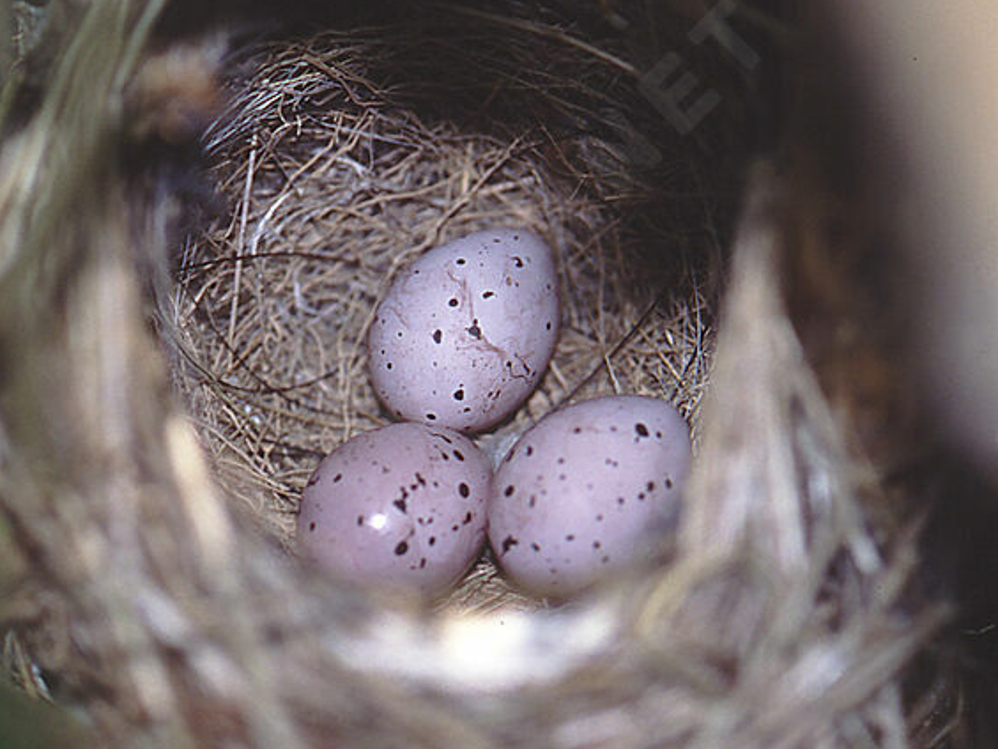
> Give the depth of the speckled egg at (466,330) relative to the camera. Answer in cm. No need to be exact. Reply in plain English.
About 12 centimeters from the camera.
